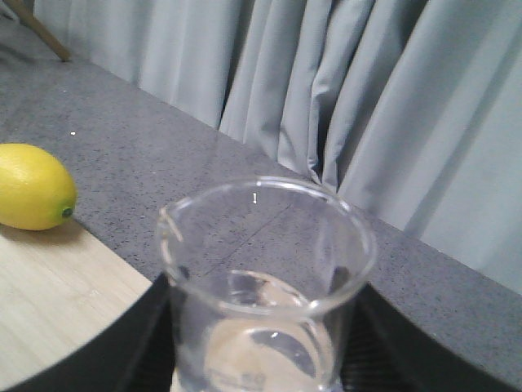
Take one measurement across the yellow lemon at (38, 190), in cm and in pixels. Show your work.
Physical span ≈ 6.6 cm
Endpoints: (38, 147), (38, 229)
Span in pixels = 229 - 147 = 82 px
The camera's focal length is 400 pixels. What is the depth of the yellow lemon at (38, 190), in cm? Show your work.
Distance from the camera = focal length · physical span / span in pixels = 400 · 6.6 / 82 = 32.2 cm
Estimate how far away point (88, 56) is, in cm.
77.2
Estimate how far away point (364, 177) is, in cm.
56.4
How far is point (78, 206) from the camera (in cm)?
40.5
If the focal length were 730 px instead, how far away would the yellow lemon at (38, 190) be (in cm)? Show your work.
Distance from the camera = focal length · physical span / span in pixels = 730 · 6.6 / 82 = 58.8 cm
